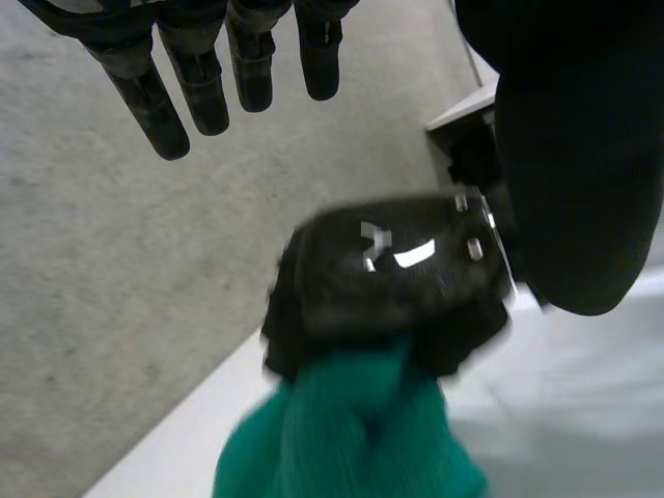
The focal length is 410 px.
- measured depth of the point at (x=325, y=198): 106.9 cm
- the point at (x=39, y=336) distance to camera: 53.3 cm
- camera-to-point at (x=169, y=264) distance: 69.6 cm
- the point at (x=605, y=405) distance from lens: 30.1 cm
